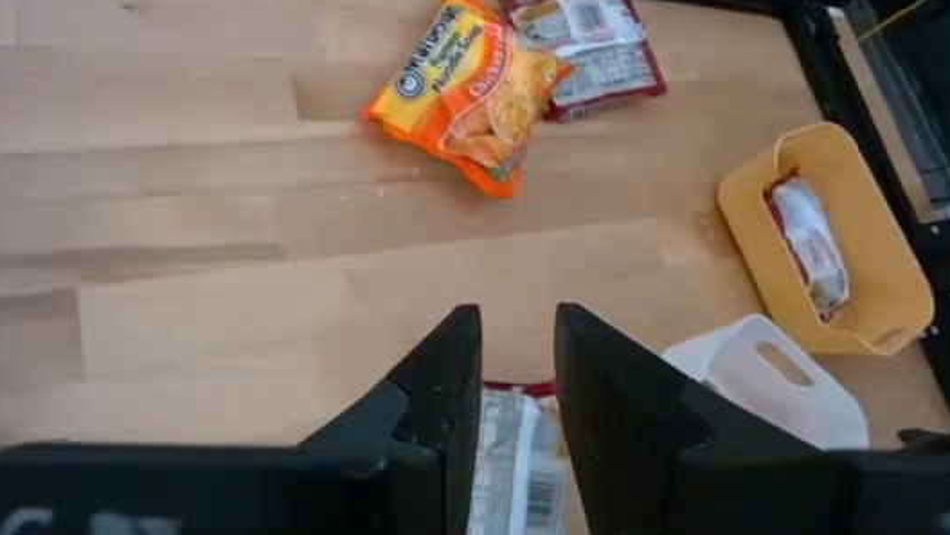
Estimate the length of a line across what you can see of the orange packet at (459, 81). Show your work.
Physical size ~ 9.9 cm
Edges: (414, 51), (529, 128)
Apparent size = sqrt((529 - 414)**2 + (128 - 51)**2) = 138 px
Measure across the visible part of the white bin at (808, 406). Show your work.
Physical size ~ 14.4 cm
Edges: (704, 333), (866, 428)
Apparent size = sqrt((866 - 704)**2 + (428 - 333)**2) = 188 px
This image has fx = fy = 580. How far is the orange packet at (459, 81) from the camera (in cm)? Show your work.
Distance = focal length * physical size / apparent size = 580 * 9.9 / 138 = 41.6 cm
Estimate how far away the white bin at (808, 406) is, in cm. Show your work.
Distance = focal length * physical size / apparent size = 580 * 14.4 / 188 = 44.4 cm
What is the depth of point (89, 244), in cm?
31.0
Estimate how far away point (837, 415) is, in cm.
43.9
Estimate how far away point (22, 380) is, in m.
0.28
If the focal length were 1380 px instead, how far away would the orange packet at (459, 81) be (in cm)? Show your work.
Distance = focal length * physical size / apparent size = 1380 * 9.9 / 138 = 99.0 cm
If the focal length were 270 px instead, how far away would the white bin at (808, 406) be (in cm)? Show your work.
Distance = focal length * physical size / apparent size = 270 * 14.4 / 188 = 20.7 cm
